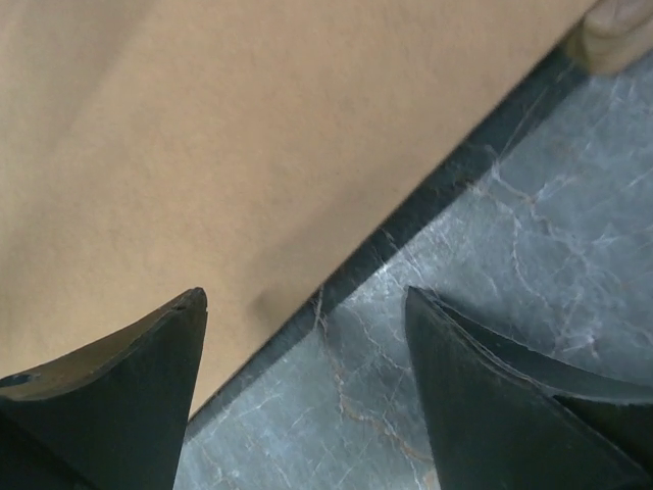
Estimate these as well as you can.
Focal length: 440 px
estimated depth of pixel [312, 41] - 16.0 cm
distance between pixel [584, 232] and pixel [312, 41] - 11.1 cm
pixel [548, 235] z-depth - 13.8 cm
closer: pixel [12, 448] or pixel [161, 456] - pixel [12, 448]
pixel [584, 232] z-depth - 13.4 cm
